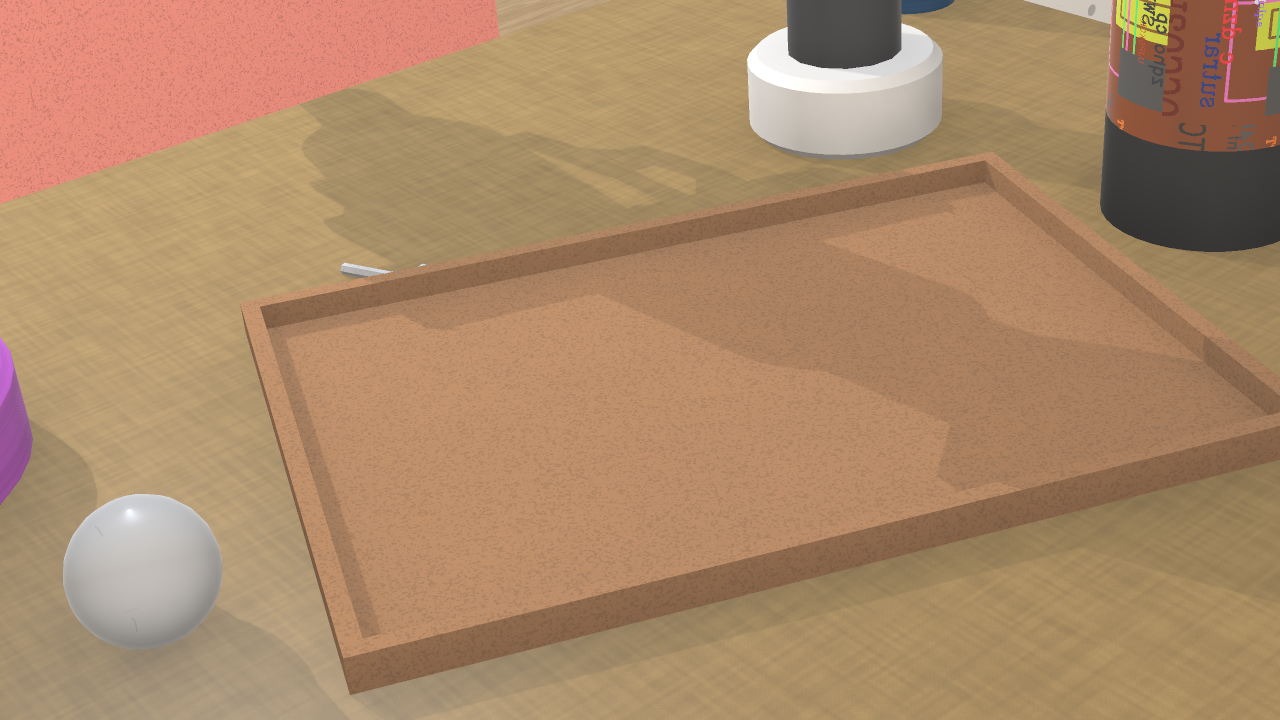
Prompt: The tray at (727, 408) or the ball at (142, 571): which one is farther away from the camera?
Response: The tray.

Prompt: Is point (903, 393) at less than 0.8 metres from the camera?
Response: Yes.

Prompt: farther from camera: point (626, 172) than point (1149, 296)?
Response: Yes.

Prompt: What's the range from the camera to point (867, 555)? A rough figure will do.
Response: 0.53 metres.

